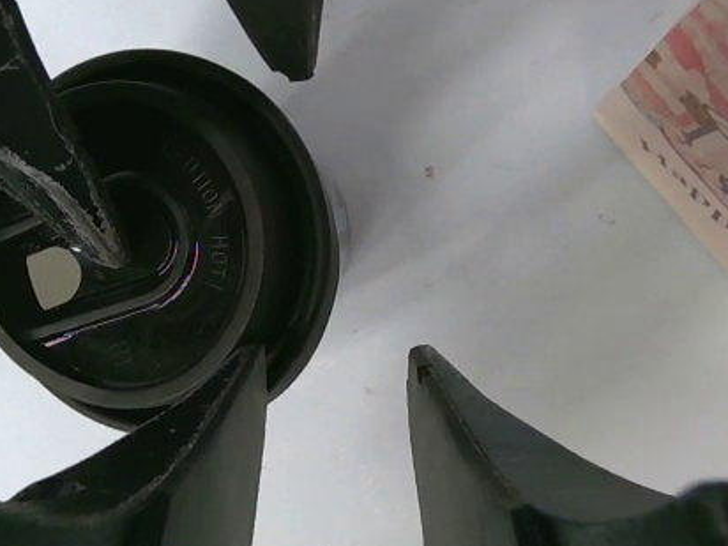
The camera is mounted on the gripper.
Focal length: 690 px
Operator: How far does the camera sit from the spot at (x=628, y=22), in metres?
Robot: 0.224
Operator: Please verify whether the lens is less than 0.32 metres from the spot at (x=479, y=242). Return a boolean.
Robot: true
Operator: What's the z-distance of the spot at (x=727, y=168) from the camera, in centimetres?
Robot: 16.0
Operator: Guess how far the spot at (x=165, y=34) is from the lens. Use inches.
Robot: 9.9
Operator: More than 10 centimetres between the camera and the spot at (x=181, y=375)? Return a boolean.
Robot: true
